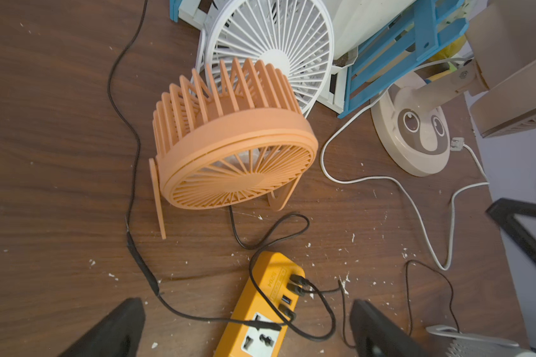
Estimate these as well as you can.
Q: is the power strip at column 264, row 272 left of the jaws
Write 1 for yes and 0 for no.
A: 0
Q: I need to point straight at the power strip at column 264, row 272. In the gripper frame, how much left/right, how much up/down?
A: right 2 cm, down 11 cm
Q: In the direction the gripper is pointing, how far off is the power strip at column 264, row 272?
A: 11 cm
